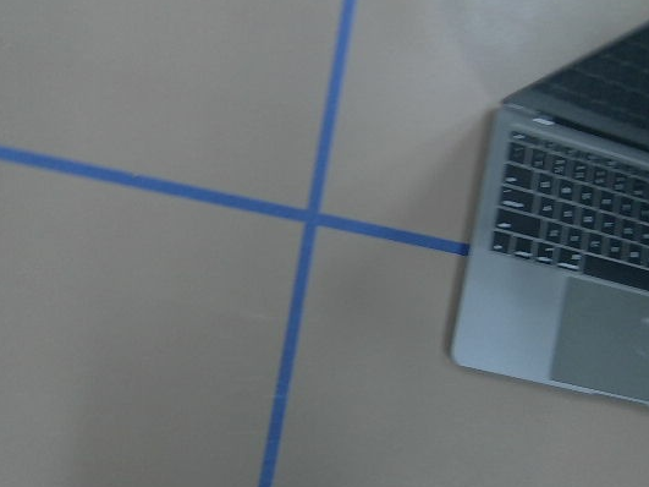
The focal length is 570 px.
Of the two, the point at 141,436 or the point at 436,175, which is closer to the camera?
the point at 141,436

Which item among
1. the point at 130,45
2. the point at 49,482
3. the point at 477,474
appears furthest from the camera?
the point at 477,474

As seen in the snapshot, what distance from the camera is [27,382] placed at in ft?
1.270

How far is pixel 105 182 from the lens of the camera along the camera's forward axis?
407mm

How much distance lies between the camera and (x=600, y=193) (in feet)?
1.577

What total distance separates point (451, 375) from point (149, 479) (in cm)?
24.1

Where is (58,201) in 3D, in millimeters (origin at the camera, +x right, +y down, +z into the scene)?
(-190, -30, 400)

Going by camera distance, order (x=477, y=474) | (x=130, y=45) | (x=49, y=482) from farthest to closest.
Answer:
(x=477, y=474) > (x=130, y=45) > (x=49, y=482)

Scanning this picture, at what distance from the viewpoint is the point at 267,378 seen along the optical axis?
0.421m

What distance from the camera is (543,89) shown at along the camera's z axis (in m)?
0.425

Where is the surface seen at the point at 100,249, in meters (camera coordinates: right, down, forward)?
(-0.161, 0.004, 0.403)

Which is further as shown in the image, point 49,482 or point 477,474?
point 477,474

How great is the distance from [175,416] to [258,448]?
0.066 metres

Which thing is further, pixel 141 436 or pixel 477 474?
pixel 477 474

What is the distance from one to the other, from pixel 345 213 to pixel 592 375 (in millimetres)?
243

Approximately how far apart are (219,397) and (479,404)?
0.676ft

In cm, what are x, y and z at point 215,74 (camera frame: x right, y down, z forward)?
(-8.2, -12.7, 42.9)

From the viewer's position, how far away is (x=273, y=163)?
1.420 feet

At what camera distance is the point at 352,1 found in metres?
0.455

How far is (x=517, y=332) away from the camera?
0.458 meters

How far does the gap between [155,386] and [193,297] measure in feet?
0.225

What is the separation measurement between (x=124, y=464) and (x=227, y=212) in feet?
0.643

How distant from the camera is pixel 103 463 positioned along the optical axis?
0.393 meters
